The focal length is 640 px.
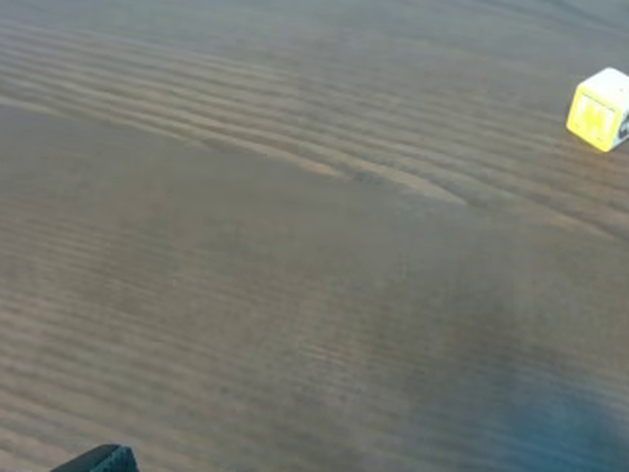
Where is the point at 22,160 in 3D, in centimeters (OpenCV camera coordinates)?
(-13.8, -3.6, 34.0)

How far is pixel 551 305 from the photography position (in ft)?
0.870

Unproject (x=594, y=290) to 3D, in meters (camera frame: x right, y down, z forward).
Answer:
(0.126, 0.024, 0.270)

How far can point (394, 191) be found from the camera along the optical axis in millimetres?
317

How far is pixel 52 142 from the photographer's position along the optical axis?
34.9 centimetres

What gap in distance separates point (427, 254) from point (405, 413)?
80mm

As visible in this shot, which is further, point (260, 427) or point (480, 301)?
point (480, 301)

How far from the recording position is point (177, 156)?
0.340 metres

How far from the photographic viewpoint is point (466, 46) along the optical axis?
410mm

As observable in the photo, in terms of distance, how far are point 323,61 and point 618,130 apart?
0.180 m

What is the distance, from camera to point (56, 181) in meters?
0.329

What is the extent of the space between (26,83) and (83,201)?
107 millimetres

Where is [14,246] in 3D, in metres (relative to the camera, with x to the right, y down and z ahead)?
(-0.126, 0.005, 0.301)

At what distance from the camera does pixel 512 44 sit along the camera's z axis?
0.412 metres

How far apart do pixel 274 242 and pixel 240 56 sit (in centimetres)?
15.6

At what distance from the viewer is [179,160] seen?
0.338 meters

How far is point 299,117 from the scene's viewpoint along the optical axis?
36.1 centimetres

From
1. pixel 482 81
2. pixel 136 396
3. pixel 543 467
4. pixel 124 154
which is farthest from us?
pixel 482 81

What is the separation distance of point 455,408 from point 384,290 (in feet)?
0.204

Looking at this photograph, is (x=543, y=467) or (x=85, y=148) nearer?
(x=543, y=467)

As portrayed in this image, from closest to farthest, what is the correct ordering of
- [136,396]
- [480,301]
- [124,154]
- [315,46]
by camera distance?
1. [136,396]
2. [480,301]
3. [124,154]
4. [315,46]

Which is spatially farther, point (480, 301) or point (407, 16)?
point (407, 16)

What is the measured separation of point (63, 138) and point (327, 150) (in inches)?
5.21
